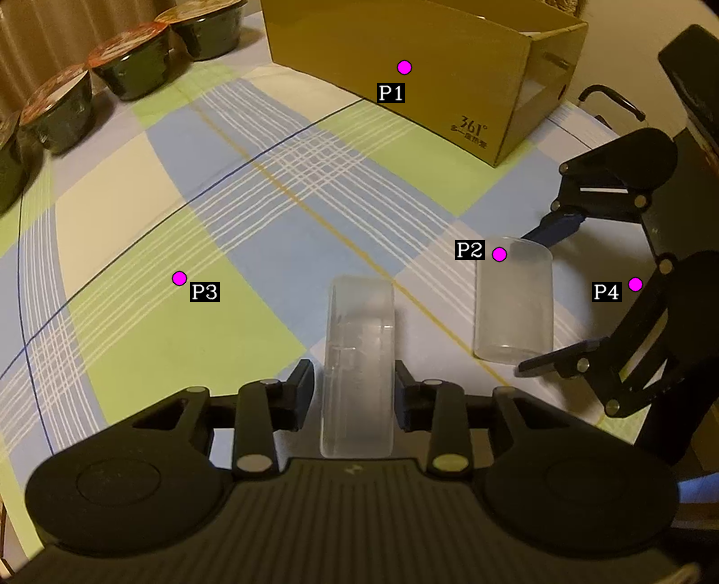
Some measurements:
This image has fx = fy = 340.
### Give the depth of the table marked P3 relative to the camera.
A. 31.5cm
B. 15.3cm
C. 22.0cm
C. 22.0cm

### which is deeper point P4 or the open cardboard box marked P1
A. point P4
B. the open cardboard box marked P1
B. the open cardboard box marked P1

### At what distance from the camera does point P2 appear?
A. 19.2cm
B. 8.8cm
A. 19.2cm

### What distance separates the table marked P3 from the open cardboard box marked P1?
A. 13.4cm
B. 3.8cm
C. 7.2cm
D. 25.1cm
D. 25.1cm

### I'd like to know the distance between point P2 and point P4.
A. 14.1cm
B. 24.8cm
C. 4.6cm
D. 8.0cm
A. 14.1cm

